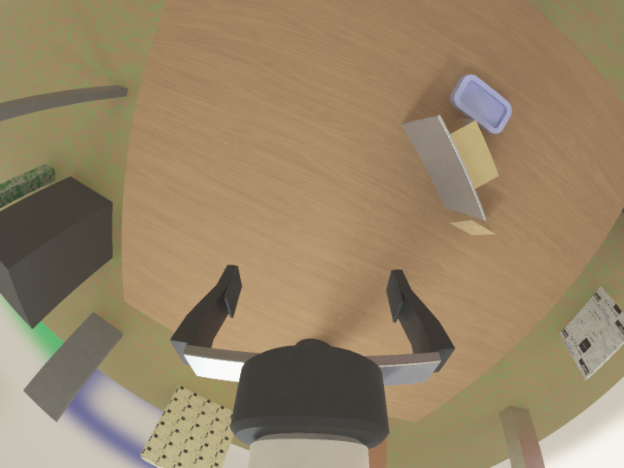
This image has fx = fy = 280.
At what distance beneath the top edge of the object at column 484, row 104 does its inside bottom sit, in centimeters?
1
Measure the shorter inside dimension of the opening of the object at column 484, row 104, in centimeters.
4
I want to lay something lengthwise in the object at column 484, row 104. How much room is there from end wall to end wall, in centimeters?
7
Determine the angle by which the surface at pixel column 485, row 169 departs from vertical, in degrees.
90
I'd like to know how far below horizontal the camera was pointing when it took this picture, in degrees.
62
